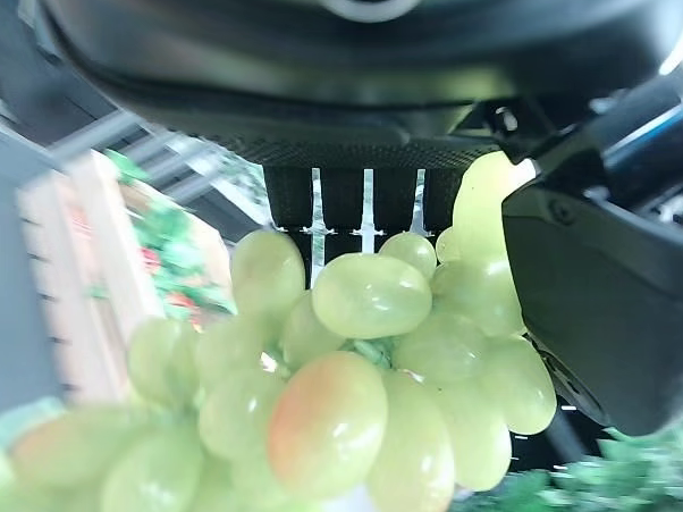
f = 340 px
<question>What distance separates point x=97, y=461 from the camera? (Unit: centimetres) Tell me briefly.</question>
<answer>The z-distance from the camera to point x=97, y=461 is 8.7 centimetres.</answer>
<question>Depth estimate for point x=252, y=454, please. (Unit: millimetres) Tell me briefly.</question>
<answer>Point x=252, y=454 is at a depth of 79 millimetres.</answer>
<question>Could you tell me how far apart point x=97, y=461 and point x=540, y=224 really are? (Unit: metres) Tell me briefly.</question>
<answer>From point x=97, y=461 to point x=540, y=224 it is 0.116 metres.</answer>
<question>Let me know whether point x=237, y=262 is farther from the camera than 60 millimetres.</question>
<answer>Yes</answer>
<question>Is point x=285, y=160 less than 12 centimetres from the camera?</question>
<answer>Yes</answer>
